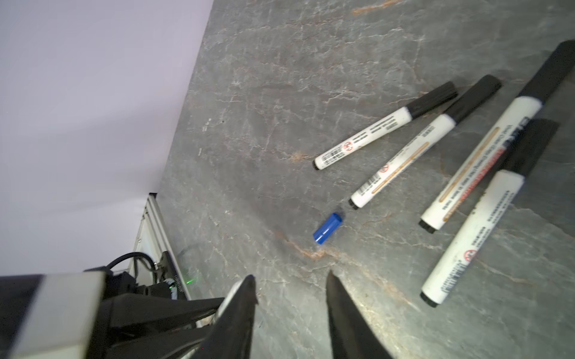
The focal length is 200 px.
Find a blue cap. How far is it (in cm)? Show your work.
Pixel: (332, 223)
Opposite edges: (315, 241), (339, 216)
Size in pixels = √((339 - 315)² + (241 - 216)²) = 35 px
Physical size ≈ 3.7 cm
Distance = focal length × physical size / size in pixels = 200 × 3.7 / 35 = 21.1 cm
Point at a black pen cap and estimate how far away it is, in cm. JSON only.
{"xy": [488, 85], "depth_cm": 14.3}
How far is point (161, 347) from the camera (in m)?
0.146
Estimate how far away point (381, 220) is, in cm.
19.0
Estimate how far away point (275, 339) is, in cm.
25.5
